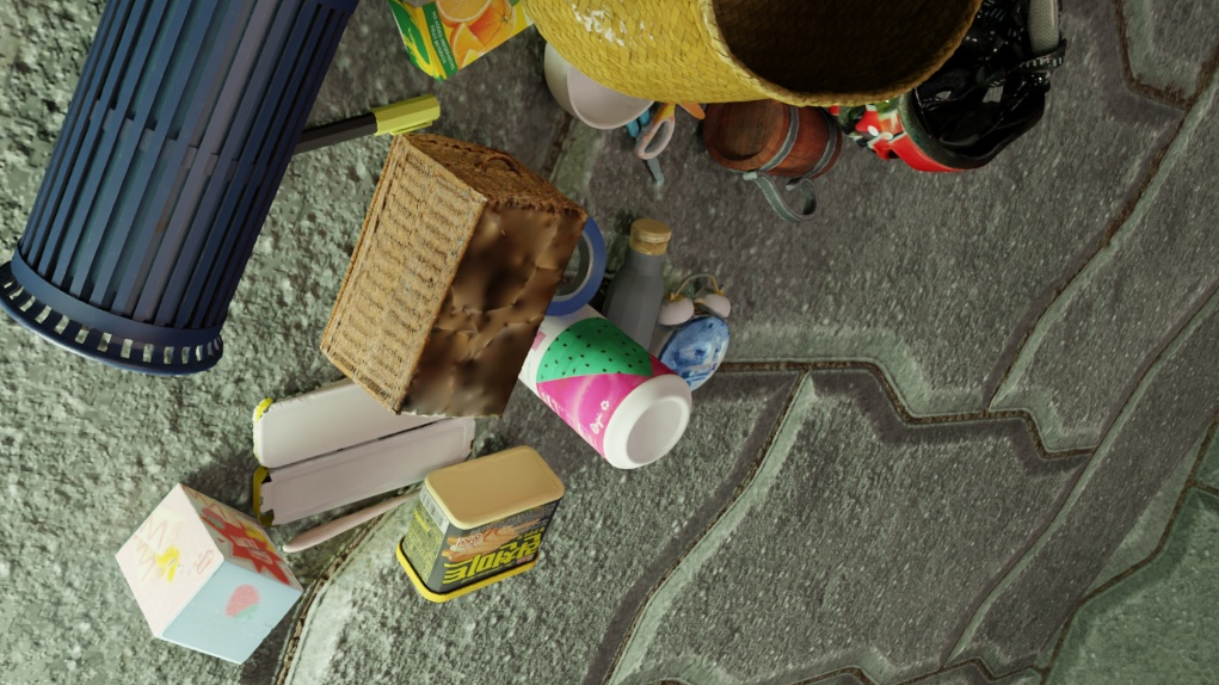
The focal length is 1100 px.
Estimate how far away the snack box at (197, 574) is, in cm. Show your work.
Edge pixels: (142, 523), (269, 633)
True size ≈ 12.9 cm
Apparent size = √((269 - 142)² + (633 - 523)²) = 168 px
Distance from the camera = focal length · true size / apparent size = 1100 · 12.9 / 168 = 84.5 cm
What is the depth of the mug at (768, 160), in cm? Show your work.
Edge pixels: (704, 145), (842, 145)
True size ≈ 12.2 cm
Apparent size = 842 - 704 = 138 px
Distance from the camera = focal length · true size / apparent size = 1100 · 12.2 / 138 = 97.2 cm
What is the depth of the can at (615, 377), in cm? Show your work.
Edge pixels: (537, 330), (677, 442)
True size ≈ 14.9 cm
Apparent size = √((677 - 537)² + (442 - 330)²) = 179 px
Distance from the camera = focal length · true size / apparent size = 1100 · 14.9 / 179 = 91.6 cm
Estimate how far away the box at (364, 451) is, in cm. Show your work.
Edge pixels: (253, 476), (474, 419)
True size ≈ 19.1 cm
Apparent size = √((474 - 253)² + (476 - 419)²) = 228 px
Distance from the camera = focal length · true size / apparent size = 1100 · 19.1 / 228 = 92.1 cm
